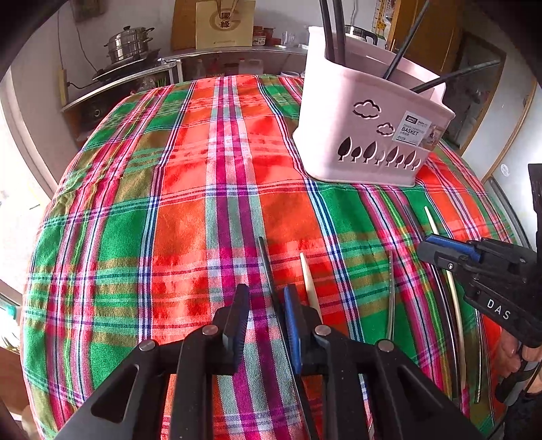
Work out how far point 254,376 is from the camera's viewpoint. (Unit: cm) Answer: 9.9 cm
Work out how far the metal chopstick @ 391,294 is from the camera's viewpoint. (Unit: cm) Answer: 13.0 cm
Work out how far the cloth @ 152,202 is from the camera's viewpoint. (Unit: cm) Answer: 15.6 cm
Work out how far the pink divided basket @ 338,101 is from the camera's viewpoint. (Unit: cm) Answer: 12.6 cm
